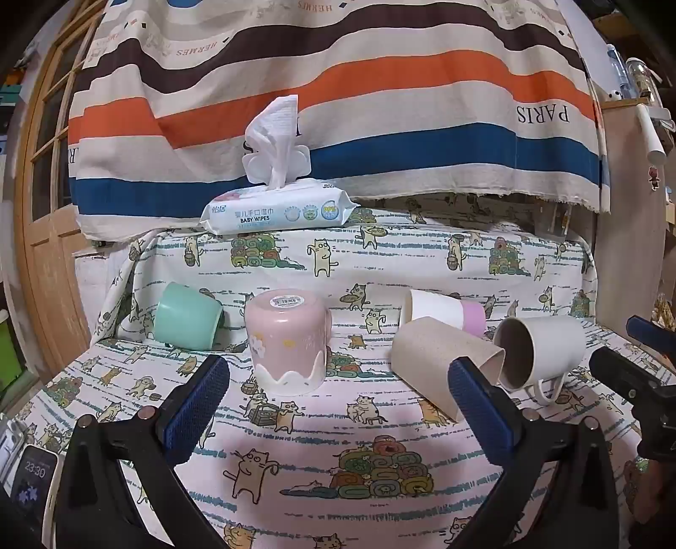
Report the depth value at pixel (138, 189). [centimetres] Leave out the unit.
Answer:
30.9
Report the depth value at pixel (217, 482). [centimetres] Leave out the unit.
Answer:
13.5
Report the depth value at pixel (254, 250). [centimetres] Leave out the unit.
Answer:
35.2
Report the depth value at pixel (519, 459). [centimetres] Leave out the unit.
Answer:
4.5
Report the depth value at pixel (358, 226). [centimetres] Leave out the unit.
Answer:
36.7
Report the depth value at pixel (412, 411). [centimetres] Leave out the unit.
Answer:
22.0
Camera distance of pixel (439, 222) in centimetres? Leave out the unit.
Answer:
43.3
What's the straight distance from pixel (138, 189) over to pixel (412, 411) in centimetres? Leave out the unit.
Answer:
48.6
